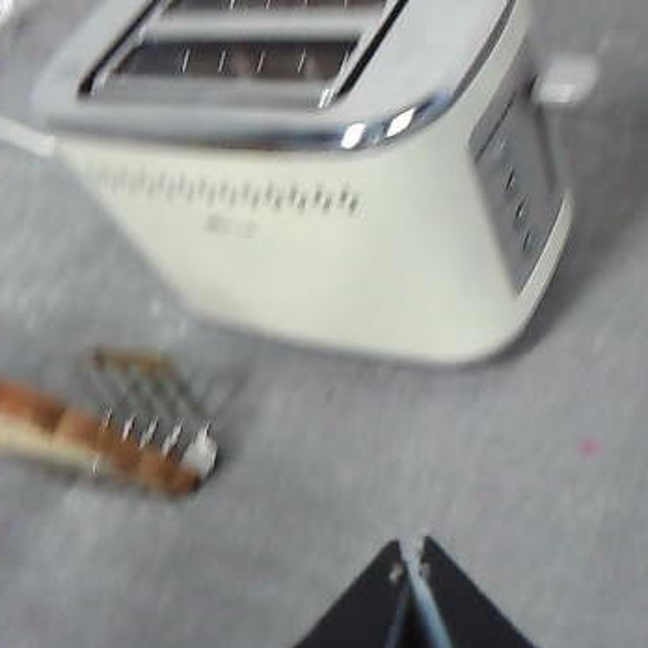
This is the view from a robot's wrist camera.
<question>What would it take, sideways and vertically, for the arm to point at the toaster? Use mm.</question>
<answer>Left 40 mm and up 48 mm</answer>
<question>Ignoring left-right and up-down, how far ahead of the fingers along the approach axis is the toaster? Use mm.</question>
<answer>Approximately 259 mm</answer>
